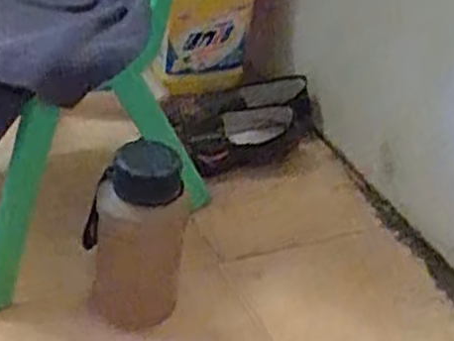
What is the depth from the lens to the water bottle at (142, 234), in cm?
77.9
